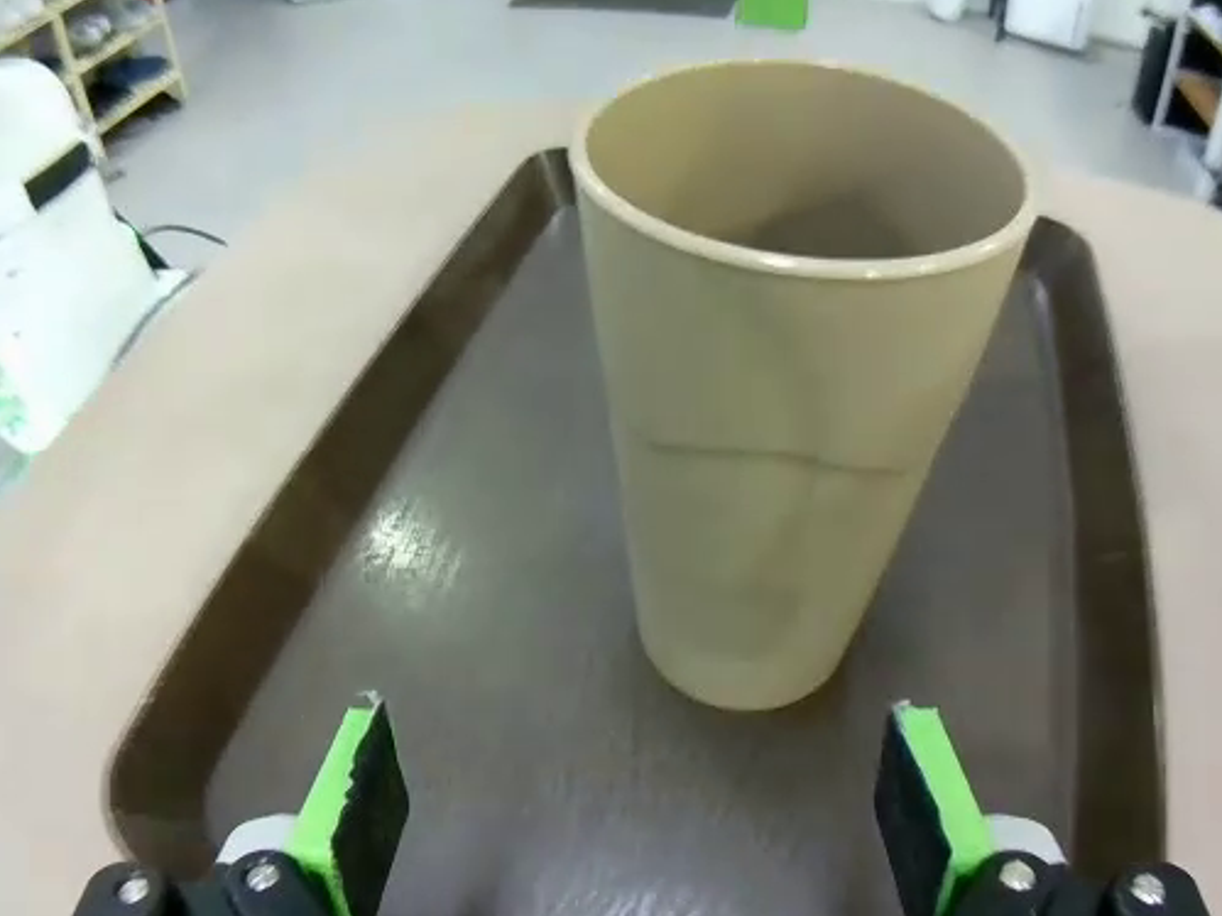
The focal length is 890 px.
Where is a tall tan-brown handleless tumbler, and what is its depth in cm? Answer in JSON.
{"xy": [804, 229], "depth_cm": 20.1}
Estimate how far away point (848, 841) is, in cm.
21.8
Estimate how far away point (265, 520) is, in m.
0.27
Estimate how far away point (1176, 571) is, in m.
0.27
